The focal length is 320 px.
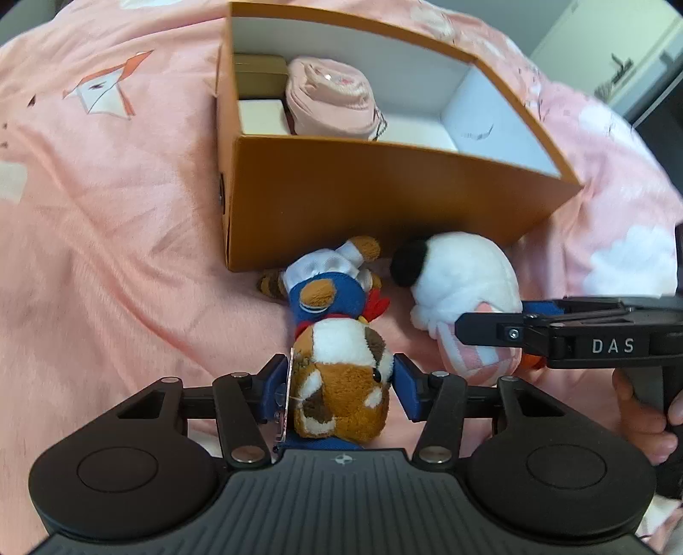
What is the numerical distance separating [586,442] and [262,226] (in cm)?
16.0

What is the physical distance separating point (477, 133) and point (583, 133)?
0.226m

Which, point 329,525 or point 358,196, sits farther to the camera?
point 358,196

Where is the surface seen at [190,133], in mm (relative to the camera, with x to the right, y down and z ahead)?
(-118, -117, 205)

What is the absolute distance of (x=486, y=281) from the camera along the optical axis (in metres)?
0.174

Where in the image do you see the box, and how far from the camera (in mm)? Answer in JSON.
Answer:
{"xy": [363, 197], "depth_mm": 158}

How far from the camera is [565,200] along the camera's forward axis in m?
0.224

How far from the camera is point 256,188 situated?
13.0 cm

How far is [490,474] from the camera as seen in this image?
5.0 cm

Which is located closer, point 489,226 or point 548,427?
point 548,427

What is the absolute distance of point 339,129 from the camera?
220 millimetres

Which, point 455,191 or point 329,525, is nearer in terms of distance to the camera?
point 329,525

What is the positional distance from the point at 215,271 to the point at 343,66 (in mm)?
226

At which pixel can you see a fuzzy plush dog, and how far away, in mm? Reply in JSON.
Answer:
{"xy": [342, 384], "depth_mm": 120}

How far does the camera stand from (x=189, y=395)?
0.085 meters

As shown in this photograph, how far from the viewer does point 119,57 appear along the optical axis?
20.0cm

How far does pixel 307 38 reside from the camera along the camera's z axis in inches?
8.87

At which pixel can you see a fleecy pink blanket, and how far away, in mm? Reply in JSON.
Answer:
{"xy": [107, 214], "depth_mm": 159}

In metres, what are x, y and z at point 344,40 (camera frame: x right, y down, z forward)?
(0.002, -0.232, 0.238)

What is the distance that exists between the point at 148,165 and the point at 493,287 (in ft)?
0.782
